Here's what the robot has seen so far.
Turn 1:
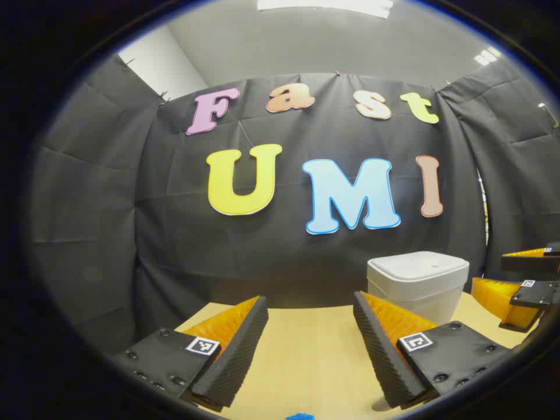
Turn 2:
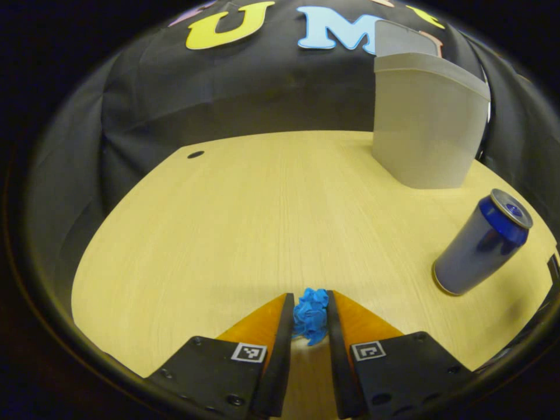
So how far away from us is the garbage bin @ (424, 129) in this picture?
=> 0.22 meters
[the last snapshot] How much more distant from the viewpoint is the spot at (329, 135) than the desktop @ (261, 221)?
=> 0.34 meters
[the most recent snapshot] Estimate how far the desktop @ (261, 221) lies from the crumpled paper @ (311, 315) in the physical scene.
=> 0.17 meters
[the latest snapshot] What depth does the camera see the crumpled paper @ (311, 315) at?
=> 0.11 meters
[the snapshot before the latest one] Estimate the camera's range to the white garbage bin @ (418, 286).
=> 0.25 meters
